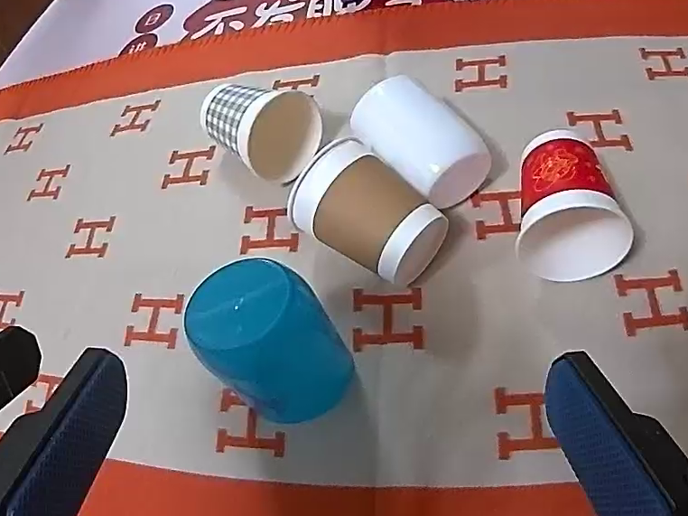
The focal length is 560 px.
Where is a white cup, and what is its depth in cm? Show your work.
Pixel: (413, 131)
Edges: (369, 91), (477, 188)
Size in pixels = √((477 - 369)² + (188 - 91)²) = 145 px
True size ≈ 10.6 cm
Depth = focal length × true size / size in pixels = 560 × 10.6 / 145 = 40.9 cm
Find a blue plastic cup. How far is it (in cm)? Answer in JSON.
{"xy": [258, 326], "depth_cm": 25.9}
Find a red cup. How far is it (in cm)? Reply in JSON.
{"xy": [574, 232], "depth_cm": 33.4}
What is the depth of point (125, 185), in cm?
50.0
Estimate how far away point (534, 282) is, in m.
0.346
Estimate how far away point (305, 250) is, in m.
0.407
